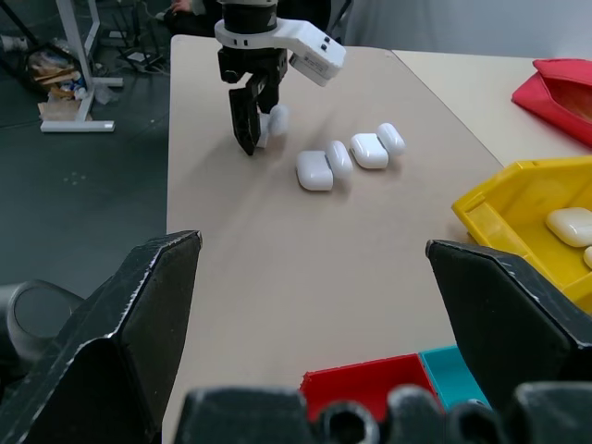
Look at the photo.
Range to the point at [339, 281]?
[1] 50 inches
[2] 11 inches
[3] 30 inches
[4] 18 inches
[2]
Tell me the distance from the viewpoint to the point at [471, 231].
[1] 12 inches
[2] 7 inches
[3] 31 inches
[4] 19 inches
[1]
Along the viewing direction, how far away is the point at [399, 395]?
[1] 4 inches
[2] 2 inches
[2]
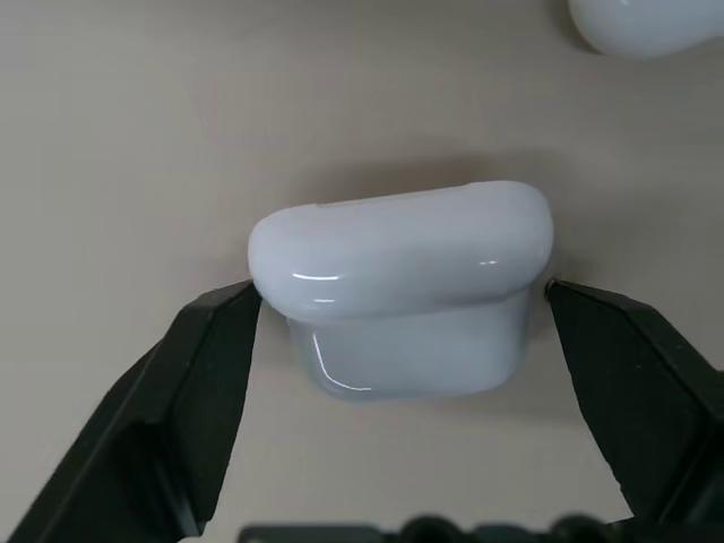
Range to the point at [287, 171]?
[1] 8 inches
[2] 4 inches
[2]
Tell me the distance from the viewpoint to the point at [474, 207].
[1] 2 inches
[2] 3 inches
[2]
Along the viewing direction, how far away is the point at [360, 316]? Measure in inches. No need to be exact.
3 inches
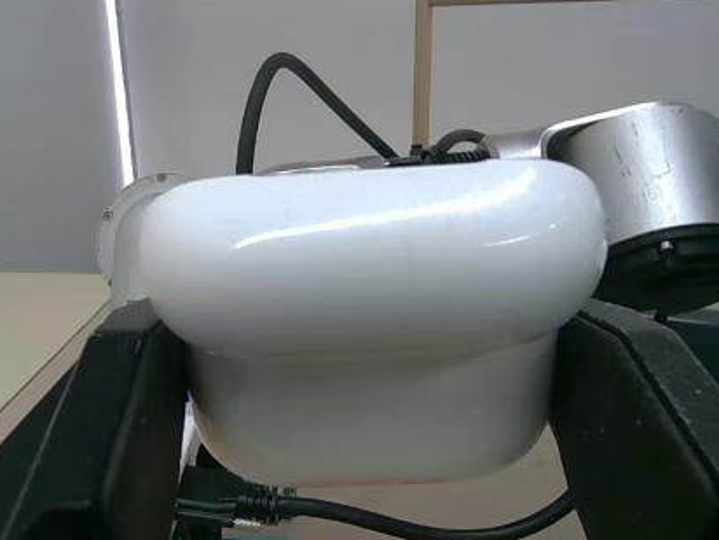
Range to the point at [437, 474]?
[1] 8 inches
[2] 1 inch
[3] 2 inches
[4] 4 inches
[4]
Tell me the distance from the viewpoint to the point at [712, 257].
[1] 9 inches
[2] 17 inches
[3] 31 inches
[1]
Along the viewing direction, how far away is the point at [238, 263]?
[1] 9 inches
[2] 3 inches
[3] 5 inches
[2]
